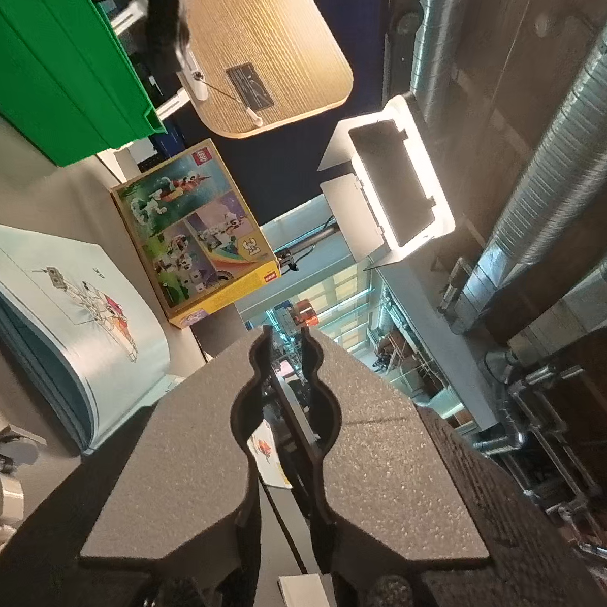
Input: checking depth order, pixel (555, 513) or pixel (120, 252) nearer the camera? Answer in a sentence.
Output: I'd say pixel (120, 252).
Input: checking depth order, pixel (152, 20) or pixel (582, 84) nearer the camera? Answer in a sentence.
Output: I'd say pixel (152, 20).
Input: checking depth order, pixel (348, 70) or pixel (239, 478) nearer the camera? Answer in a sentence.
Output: I'd say pixel (239, 478).
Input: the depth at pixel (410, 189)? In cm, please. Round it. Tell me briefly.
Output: Somewhere near 63 cm.
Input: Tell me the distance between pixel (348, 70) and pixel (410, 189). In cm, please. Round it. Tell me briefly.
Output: Best guess: 19 cm.
